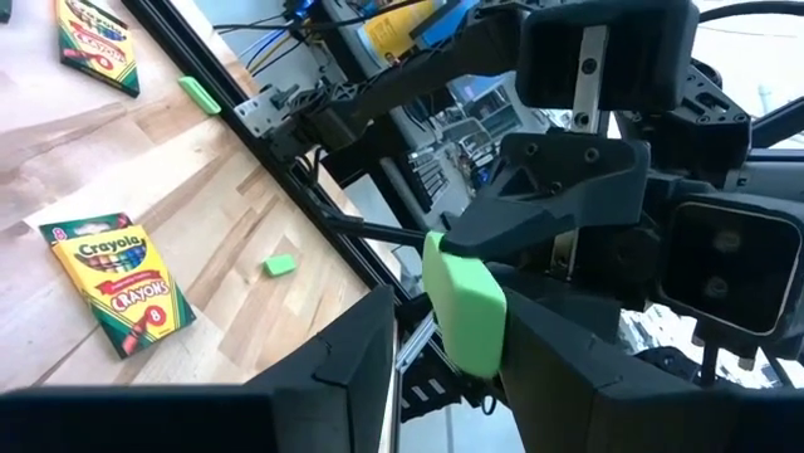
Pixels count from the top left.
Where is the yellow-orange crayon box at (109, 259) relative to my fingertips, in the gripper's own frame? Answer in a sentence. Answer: In the gripper frame, the offset from the fingertips to the yellow-orange crayon box at (109, 259) is 24.3 cm to the left, 7.4 cm down and 19.2 cm forward.
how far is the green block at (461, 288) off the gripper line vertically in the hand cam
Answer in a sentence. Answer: Viewed through the wrist-mounted camera, the green block at (461, 288) is displaced vertically from the gripper's boresight by 1.1 cm up.
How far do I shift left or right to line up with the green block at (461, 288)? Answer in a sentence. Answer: The side offset from the fingertips to the green block at (461, 288) works out to 0.3 cm to the right.
